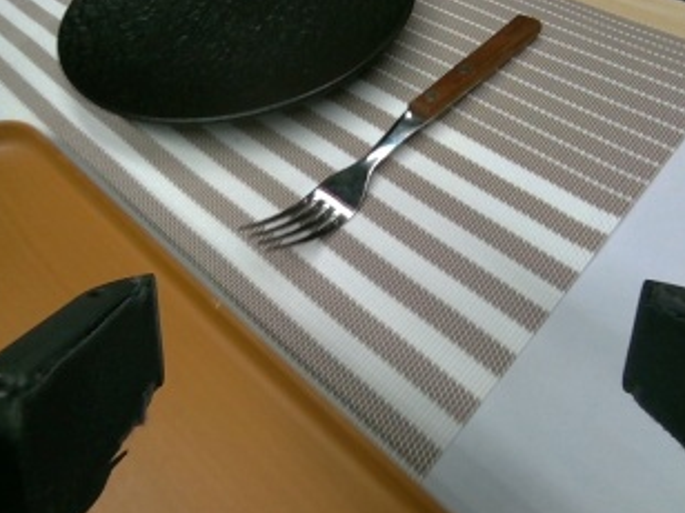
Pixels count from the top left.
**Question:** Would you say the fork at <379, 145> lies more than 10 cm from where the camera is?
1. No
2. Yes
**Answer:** 2.

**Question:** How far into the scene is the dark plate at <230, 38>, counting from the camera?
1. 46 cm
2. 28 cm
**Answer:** 2.

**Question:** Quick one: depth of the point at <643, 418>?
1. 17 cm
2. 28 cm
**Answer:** 1.

